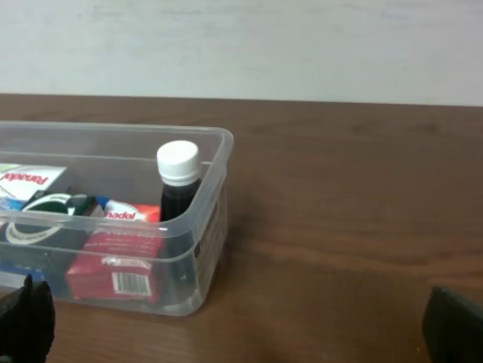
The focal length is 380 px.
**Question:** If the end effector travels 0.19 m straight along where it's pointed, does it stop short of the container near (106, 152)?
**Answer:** Yes

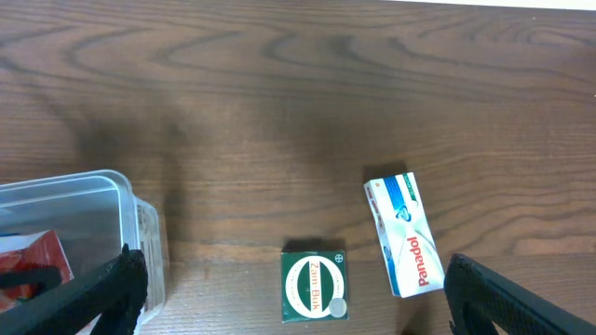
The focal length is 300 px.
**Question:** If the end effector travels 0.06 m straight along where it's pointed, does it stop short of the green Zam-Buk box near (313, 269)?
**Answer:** Yes

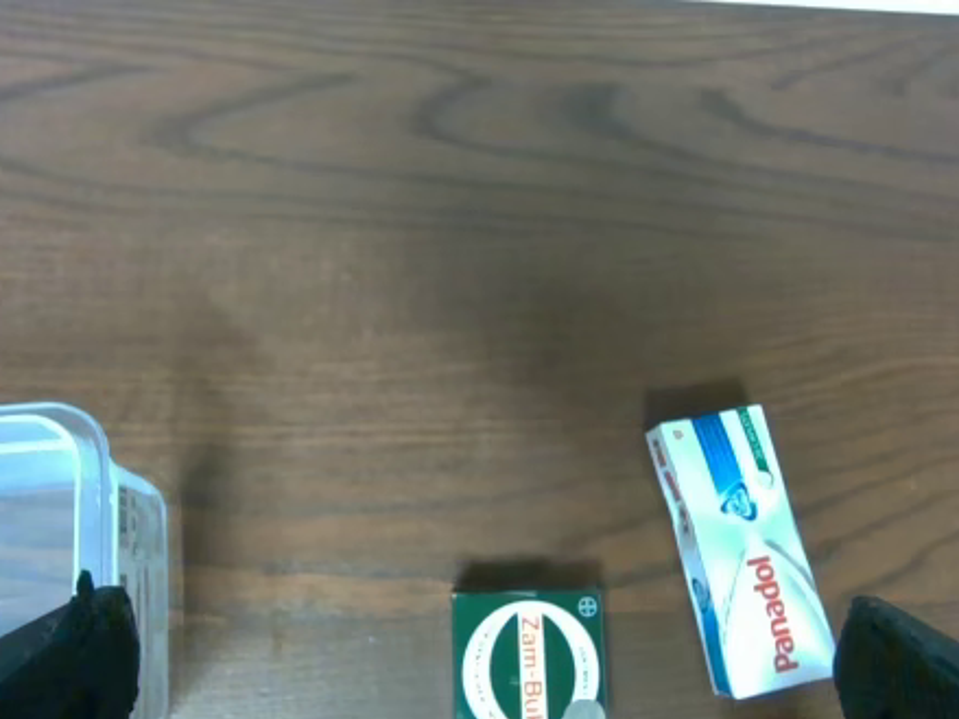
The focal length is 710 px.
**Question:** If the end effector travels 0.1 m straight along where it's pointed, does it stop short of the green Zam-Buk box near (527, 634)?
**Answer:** Yes

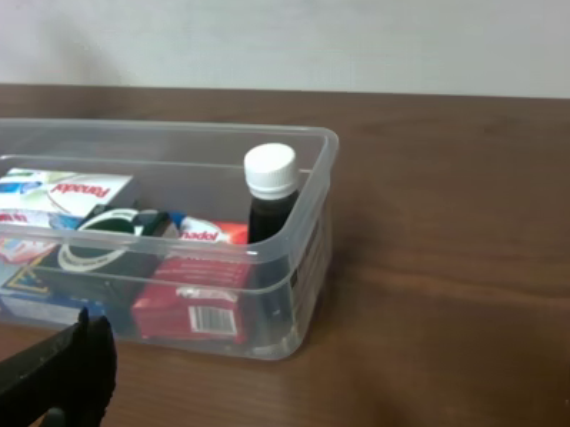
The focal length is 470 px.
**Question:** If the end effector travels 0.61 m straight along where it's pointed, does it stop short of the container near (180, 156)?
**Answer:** No

